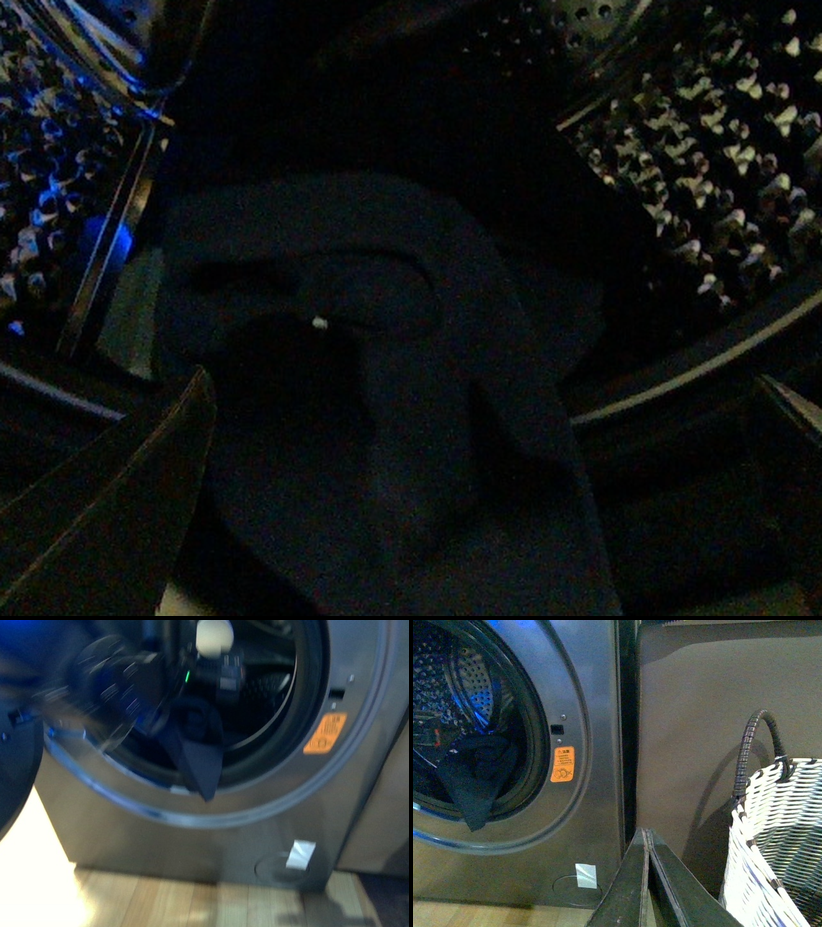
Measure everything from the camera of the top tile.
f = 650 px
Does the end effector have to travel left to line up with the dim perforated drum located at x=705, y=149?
no

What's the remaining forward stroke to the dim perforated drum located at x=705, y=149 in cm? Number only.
33.8

